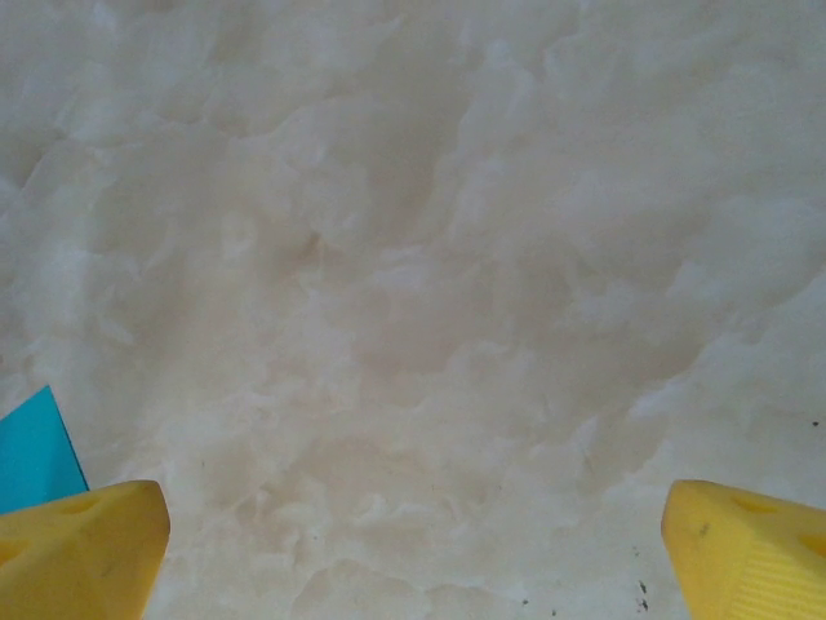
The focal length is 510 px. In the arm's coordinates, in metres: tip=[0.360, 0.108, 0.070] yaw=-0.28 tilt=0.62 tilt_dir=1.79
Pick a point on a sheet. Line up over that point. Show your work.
Sheet: pixel (32, 452)
Where the gripper would land: (480, 451)
Offset right in the image ≈ -0.182 m
Offset up in the image ≈ -0.010 m
Image right, in the arm's axes = (cos(yaw), sin(yaw)) = (cos(-0.28), sin(-0.28)) = (0.961, -0.276)
Image up, in the arm's axes = (-sin(yaw), cos(yaw)) = (0.276, 0.961)
Move = offset right × image right + offset up × image up = -0.182 × (0.961, -0.276) + (-0.010) × (0.276, 0.961) = (-0.178, 0.041) m
Target = tip + move = (0.360, 0.108) + (-0.178, 0.041) = (0.182, 0.149) m
Distance to move = √((-0.178)² + 0.041²) = 0.183 m
Lined up before the move (within 0.02 m)? 0.183 ≥ 0.02, so no
